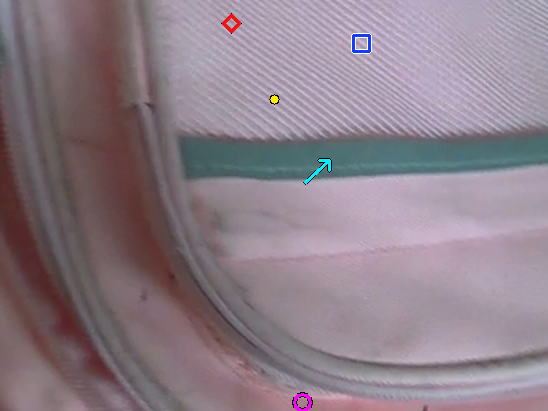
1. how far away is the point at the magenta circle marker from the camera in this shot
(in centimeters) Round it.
17
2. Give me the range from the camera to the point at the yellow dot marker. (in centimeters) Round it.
17
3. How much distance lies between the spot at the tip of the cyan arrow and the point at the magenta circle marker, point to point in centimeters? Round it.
7
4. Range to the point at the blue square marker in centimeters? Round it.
19
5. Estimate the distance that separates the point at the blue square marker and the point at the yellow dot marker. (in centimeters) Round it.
4
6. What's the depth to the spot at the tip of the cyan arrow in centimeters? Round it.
17
